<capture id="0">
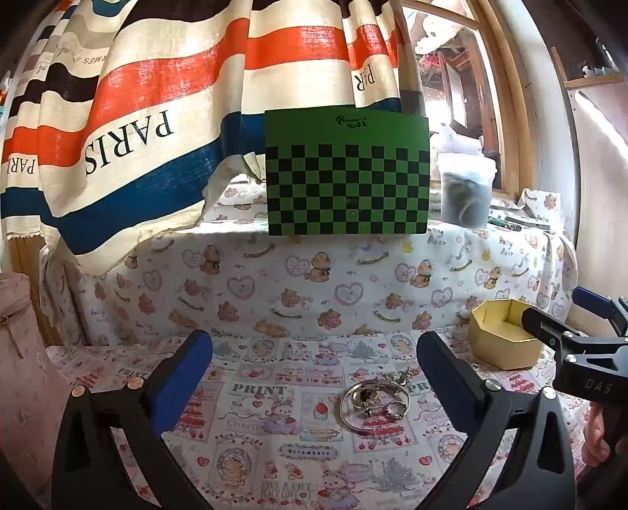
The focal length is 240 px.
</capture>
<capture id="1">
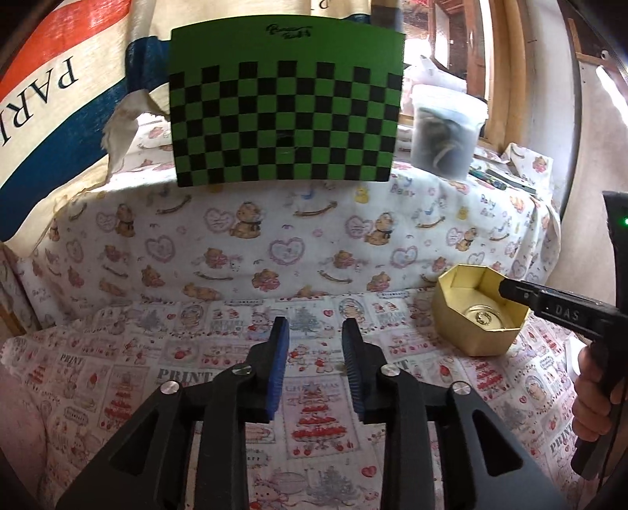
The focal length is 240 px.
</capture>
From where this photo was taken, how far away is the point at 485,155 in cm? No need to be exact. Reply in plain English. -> Its depth is about 31 centimetres.
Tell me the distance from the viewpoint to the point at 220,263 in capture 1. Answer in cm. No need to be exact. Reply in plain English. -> Roughly 23 centimetres.
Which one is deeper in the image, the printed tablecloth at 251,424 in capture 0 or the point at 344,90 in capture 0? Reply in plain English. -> It would be the point at 344,90 in capture 0.
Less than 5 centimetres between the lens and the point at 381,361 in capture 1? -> no
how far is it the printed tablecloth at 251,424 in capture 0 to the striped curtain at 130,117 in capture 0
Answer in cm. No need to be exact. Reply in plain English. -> Estimated: 34 centimetres.
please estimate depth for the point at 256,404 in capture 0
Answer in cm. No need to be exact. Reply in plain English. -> It's 19 centimetres away.
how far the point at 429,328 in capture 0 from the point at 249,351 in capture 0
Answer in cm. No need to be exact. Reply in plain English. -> 25 centimetres
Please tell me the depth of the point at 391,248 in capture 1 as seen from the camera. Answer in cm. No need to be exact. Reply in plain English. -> Looks like 25 centimetres.
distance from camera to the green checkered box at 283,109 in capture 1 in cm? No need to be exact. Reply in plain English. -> Roughly 14 centimetres.
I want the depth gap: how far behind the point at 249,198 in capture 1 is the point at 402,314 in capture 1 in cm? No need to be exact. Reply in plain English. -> By about 6 centimetres.
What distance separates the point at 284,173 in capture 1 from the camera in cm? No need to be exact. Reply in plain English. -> About 17 centimetres from the camera.
